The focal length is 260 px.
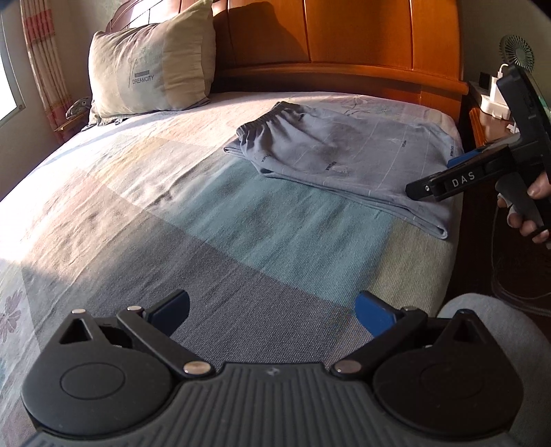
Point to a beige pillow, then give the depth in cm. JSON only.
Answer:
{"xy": [151, 75], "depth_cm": 59.4}

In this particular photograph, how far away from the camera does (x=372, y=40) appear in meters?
0.421

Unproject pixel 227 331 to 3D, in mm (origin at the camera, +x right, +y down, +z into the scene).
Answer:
(-36, 79, 191)

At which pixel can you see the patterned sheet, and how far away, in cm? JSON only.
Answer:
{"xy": [137, 206], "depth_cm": 34.3}

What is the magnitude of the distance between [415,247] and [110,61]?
1.028m

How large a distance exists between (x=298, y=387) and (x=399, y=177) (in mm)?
271

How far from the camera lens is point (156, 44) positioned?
53.4cm

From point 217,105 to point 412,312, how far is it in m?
0.677

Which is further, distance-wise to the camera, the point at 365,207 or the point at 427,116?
the point at 427,116

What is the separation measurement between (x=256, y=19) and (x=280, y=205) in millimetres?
612

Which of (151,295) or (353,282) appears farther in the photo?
(151,295)

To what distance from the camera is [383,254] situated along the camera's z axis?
0.214 metres

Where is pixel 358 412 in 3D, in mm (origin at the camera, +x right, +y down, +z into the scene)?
(19, 41, 45)

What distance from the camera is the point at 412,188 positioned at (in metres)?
0.230

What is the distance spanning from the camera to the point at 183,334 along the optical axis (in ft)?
0.637

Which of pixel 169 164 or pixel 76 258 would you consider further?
pixel 169 164

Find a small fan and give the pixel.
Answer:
[517, 55]

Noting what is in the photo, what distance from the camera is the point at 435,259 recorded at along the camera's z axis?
0.199 metres

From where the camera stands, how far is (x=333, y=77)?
534mm

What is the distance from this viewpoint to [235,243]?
25.7 centimetres

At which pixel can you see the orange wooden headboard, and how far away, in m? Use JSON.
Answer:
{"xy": [344, 34], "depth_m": 0.447}
